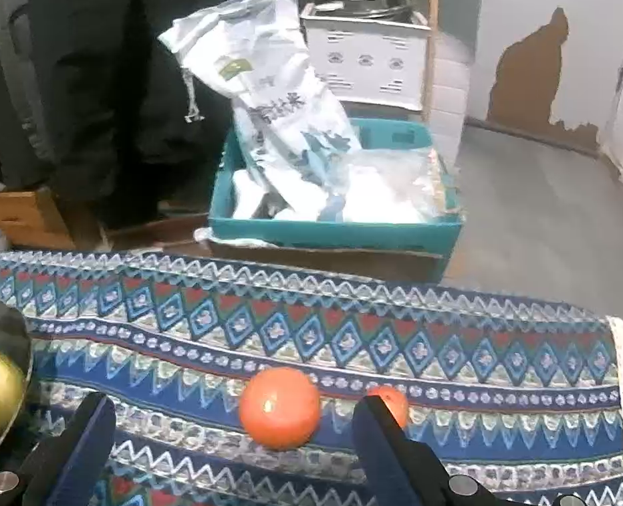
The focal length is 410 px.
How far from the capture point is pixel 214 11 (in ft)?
1.604

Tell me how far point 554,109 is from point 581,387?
1475 mm

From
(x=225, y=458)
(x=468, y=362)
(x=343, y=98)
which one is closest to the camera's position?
(x=225, y=458)

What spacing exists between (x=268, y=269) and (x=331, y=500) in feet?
0.787

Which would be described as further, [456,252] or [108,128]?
[456,252]

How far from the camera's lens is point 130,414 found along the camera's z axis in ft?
1.041

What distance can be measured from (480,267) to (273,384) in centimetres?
83.2

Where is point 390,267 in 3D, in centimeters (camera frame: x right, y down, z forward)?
(11.3, 1.9, 58.2)

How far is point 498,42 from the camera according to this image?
1.284 metres

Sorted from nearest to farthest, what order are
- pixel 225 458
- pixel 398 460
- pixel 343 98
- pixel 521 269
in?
pixel 398 460 → pixel 225 458 → pixel 343 98 → pixel 521 269

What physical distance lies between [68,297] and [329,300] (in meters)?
0.298

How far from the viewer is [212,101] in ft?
1.905

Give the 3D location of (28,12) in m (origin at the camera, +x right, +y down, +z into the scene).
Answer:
(-0.394, -0.383, 0.434)

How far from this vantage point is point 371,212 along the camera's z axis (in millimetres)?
568

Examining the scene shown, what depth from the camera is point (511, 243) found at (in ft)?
3.483

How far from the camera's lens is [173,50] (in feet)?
1.557

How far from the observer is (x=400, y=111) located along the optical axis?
29.01 inches

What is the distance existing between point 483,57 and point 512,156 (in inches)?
14.99

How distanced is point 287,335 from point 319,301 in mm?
46

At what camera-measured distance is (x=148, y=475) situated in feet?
0.936

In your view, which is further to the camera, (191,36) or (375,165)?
(375,165)

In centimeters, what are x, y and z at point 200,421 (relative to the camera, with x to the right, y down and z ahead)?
(-9.4, 14.7, 32.9)
